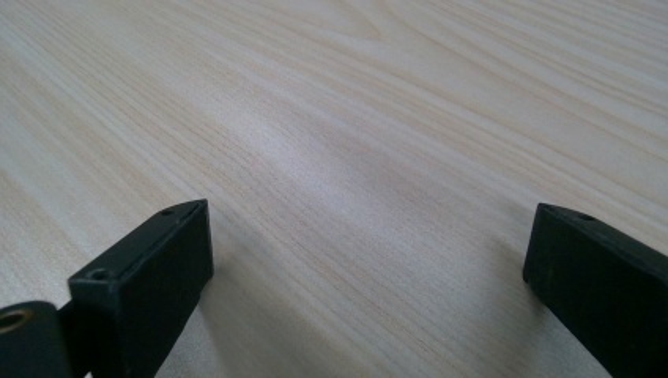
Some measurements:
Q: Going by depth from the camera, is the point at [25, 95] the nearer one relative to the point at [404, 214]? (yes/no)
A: no
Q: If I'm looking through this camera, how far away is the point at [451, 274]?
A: about 10.0 cm
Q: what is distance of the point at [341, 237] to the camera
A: about 10.5 cm
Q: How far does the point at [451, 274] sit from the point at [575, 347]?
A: about 3.6 cm
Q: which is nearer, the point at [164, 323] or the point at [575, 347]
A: the point at [164, 323]
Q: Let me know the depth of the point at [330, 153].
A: about 11.9 cm
